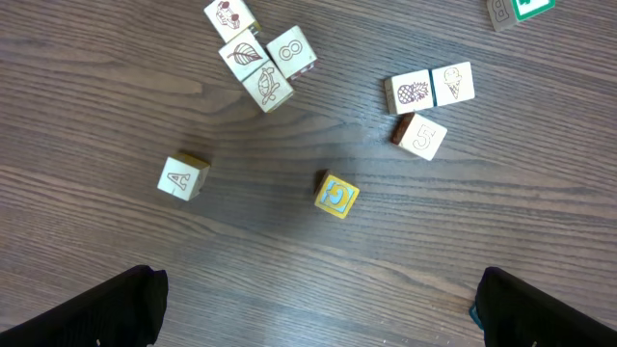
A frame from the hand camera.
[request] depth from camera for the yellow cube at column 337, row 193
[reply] 26.5 cm
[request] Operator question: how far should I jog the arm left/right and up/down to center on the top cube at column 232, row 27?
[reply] 6.0 cm left and 6.8 cm up
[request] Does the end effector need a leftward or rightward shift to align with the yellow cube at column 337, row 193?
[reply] Right
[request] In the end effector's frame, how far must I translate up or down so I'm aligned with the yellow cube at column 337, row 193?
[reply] 5.8 cm down
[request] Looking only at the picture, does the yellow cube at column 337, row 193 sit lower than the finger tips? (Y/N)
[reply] N
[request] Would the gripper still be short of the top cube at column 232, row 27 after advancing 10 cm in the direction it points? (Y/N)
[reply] Y
